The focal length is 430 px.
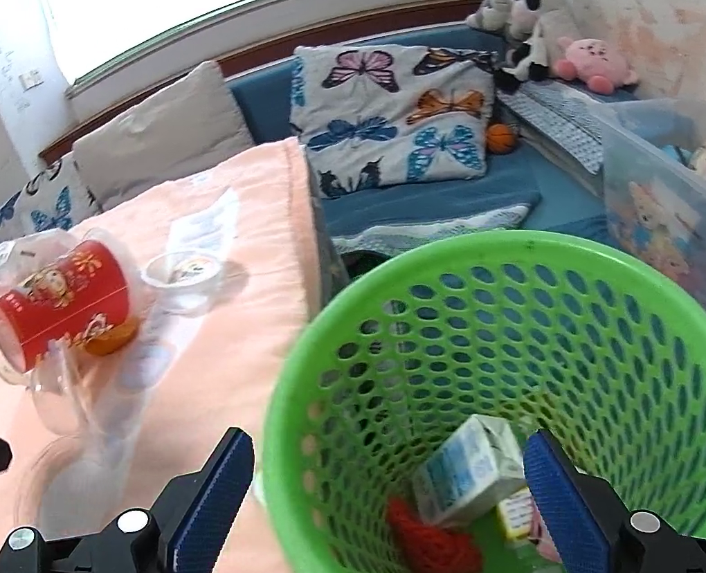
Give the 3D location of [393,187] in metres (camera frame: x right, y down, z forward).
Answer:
(0.102, -0.256, 1.081)

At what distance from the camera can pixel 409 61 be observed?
109.6 centimetres

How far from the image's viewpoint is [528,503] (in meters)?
0.308

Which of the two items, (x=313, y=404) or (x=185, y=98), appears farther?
(x=185, y=98)

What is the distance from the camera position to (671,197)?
479 mm

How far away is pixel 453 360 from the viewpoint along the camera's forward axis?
34.2cm

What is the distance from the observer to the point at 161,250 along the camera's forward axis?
0.450 m

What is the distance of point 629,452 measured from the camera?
26.6 centimetres

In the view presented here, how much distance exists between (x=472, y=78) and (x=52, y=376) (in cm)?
120.7

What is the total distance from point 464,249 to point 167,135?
1.166 m

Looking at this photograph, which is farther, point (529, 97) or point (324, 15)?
point (324, 15)

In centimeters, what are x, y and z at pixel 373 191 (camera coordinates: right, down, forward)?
(5.1, -24.7, 108.8)

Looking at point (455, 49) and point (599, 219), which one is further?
point (455, 49)

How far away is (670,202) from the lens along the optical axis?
0.484 metres

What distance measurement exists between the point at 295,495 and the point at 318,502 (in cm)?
2.5

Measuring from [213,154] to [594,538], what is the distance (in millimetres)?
1302

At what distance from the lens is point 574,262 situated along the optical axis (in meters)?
0.265

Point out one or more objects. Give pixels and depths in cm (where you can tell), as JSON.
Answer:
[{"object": "milk carton", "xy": [468, 471], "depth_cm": 31.8}, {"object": "green mesh basket", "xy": [509, 335]}, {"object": "small clear tub", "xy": [181, 277]}, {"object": "red wrapper", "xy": [434, 547], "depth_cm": 30.7}]
